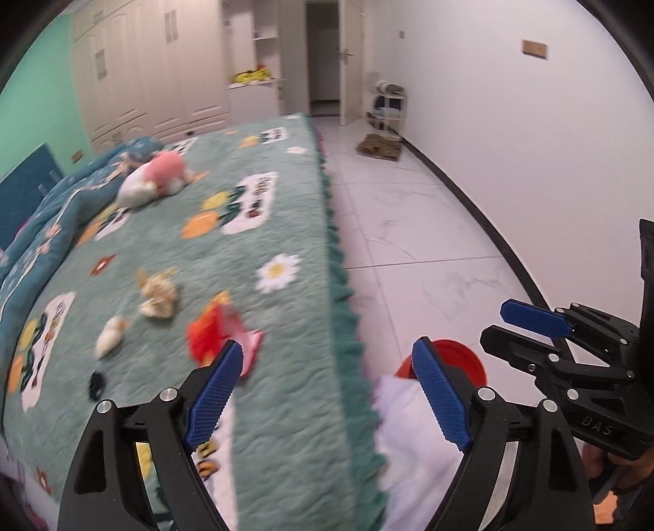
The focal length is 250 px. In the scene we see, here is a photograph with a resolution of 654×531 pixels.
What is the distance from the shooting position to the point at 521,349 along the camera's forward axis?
0.10 meters

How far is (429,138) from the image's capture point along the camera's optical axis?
5.670ft

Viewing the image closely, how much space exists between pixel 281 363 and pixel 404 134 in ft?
8.62

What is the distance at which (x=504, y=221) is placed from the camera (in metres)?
1.11

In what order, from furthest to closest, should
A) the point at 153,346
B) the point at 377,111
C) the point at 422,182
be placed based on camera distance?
the point at 377,111 → the point at 422,182 → the point at 153,346

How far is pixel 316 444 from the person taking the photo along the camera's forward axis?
20.7cm

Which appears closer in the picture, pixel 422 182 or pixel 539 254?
pixel 539 254

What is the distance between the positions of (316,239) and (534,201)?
1.14 m

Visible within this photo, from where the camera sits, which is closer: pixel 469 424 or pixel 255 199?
pixel 469 424

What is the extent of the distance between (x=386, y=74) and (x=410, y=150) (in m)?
1.16

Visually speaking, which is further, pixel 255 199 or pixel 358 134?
pixel 358 134

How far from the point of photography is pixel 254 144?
861mm

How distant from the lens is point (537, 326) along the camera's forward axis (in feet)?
0.42

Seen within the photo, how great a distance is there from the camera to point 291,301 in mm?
335

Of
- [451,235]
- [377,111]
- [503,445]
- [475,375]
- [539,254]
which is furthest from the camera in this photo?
[377,111]

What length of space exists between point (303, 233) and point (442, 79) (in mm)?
1835

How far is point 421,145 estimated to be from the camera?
1.89m

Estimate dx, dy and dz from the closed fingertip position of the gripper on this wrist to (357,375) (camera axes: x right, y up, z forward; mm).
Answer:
(36, -73, 140)

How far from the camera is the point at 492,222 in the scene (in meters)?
1.22

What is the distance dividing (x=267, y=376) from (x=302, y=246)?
21.9 cm

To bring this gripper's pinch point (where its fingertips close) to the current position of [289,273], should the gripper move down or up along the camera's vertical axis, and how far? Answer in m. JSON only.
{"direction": "up", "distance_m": 0.046}

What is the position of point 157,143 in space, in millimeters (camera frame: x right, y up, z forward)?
(-967, 786, 1044)

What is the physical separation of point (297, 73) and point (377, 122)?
141.9 centimetres

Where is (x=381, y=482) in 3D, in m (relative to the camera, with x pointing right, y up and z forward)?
(0.054, -0.200, 0.186)

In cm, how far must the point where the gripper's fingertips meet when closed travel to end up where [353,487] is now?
16.4

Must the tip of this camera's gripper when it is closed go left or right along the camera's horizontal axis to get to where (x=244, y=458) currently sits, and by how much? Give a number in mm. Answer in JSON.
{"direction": "left", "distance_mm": 84}

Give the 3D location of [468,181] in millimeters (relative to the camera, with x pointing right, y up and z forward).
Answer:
(935, 655, 1369)
